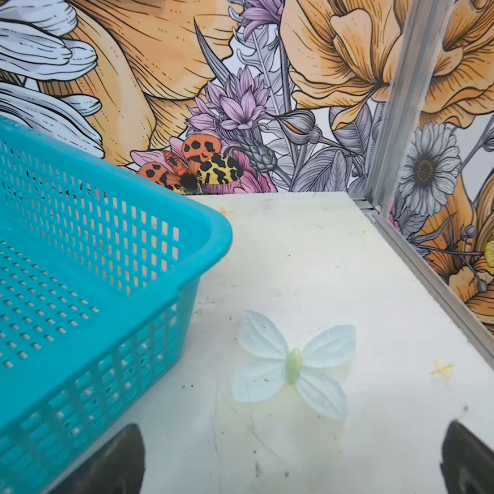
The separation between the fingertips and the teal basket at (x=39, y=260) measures 318 millimeters.
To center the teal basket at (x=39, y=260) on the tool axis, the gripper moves 241 millimeters to the left and 37 millimeters down.
